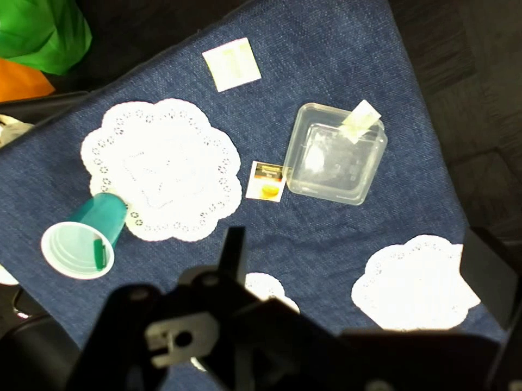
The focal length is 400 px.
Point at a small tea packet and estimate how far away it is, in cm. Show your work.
Location: (266, 182)
Edges: (263, 200), (269, 163)
Size in pixels = sqrt((269 - 263)**2 + (200 - 163)**2) = 37 px
True size ~ 6.4 cm
Distance from the camera = focal length * true size / size in pixels = 400 * 6.4 / 37 = 69.2 cm
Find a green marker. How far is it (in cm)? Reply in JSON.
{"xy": [99, 253], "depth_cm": 59.9}
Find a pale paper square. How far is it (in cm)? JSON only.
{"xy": [232, 64], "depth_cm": 56.6}
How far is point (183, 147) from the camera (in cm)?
61.9
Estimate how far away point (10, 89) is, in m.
1.338
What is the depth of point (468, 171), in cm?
153.0
